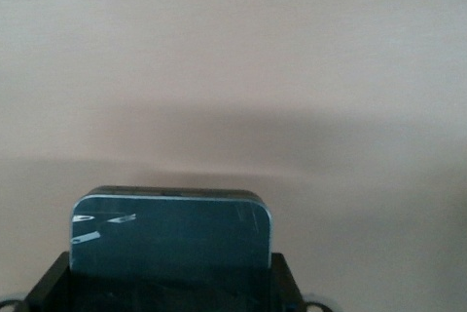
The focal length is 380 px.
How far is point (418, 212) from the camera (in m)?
0.227
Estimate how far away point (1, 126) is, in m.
0.205
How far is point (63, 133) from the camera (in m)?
0.208
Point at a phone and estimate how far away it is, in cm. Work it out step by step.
Location: (170, 264)
Edges: (71, 274), (269, 274)
Apparent size = 269 - 71 = 198 px
True size ≈ 7.3 cm
Distance from the camera = focal length × true size / apparent size = 380 × 7.3 / 198 = 14.0 cm
